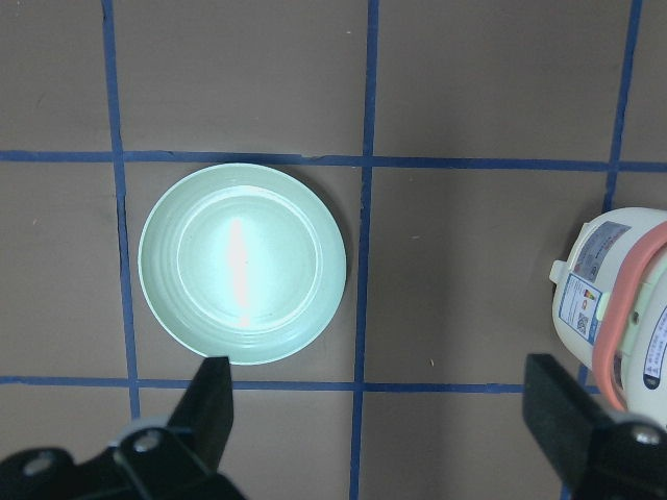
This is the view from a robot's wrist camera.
(1) Point (7,264) is how far from the camera? Answer in centimetres. Answer in JSON.
Solution: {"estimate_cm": 48.5}
(2) What's the camera's distance to point (158,393)? Answer in centimetres. Answer in JSON.
Solution: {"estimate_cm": 50.6}
(3) In this picture, how far from the camera is point (224,60)? Answer in centimetres. Answer in JSON.
Solution: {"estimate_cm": 45.9}
(4) Calculate the distance from point (204,310) to point (2,285). Answer in centimetres. Answer in JSON.
Solution: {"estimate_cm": 20.8}
(5) What's the camera depth reading for point (204,310)? Answer in centimetres. Answer in JSON.
Solution: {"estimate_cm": 48.9}
(6) Check whether the distance from the camera to point (2,285) exceeds 110 centimetres. Answer in JSON.
Solution: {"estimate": false}
(7) distance camera point (62,154)
Answer in centimetres. Answer in JSON.
Solution: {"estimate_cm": 47.0}
(8) How far into the scene is point (567,291), counting from the camera? Answer in centimetres. Answer in JSON.
Solution: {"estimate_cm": 44.2}
